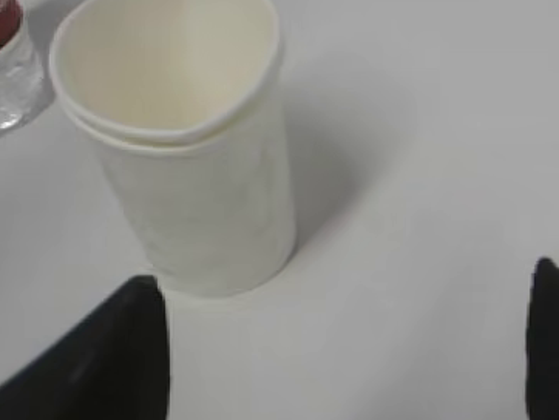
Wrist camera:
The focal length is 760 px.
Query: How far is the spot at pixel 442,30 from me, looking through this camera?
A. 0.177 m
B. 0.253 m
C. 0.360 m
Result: C
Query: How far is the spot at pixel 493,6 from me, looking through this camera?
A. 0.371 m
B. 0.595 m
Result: A
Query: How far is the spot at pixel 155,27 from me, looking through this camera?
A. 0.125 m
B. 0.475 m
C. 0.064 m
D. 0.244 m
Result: D
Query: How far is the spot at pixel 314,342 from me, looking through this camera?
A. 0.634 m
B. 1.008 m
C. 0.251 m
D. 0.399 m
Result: C
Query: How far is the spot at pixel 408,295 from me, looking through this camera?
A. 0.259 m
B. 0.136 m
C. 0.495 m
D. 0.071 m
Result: A
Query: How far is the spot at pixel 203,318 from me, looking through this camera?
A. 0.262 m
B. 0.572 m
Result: A
